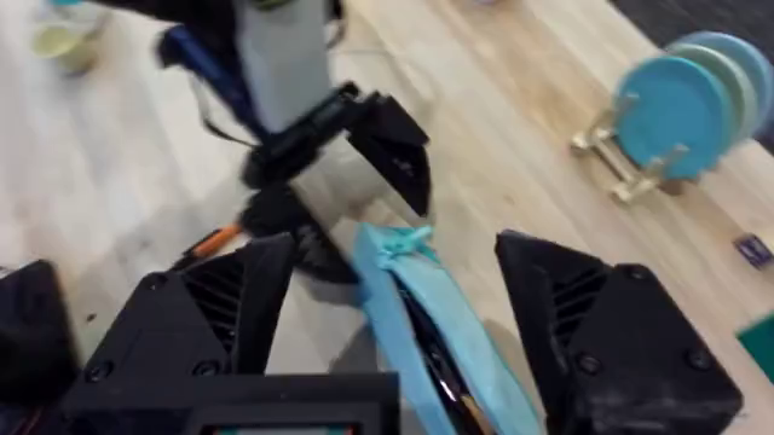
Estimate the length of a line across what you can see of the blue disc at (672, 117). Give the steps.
True size ≈ 10.9 cm
Edge pixels: (620, 86), (725, 148)
Apparent size = sqrt((725 - 620)^2 + (148 - 86)^2) = 122 px
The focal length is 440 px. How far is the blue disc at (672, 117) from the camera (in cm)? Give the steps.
Distance from the camera = focal length * true size / apparent size = 440 * 10.9 / 122 = 39.3 cm
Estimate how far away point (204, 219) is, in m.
0.47
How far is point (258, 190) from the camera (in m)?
0.34
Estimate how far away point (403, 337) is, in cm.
32.9
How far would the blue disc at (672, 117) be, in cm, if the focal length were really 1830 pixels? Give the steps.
Distance from the camera = focal length * true size / apparent size = 1830 * 10.9 / 122 = 163.5 cm
